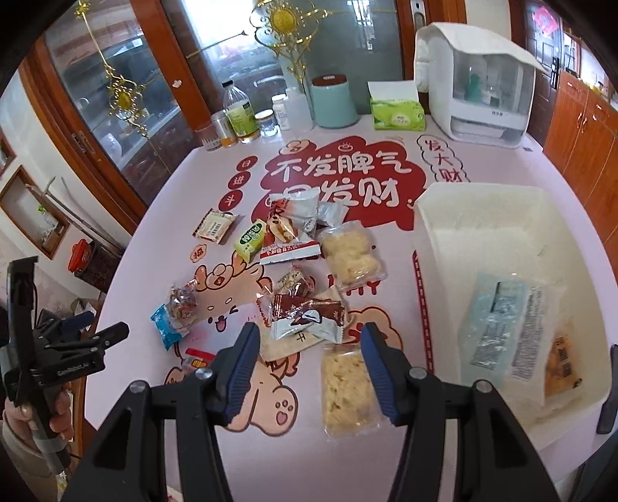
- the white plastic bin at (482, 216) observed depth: 27.3 cm
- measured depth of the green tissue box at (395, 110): 44.1 cm
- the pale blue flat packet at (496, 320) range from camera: 19.8 cm
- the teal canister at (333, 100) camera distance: 46.4 cm
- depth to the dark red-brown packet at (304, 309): 25.8 cm
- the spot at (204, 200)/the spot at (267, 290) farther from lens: the spot at (204, 200)
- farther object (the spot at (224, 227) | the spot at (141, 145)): the spot at (141, 145)
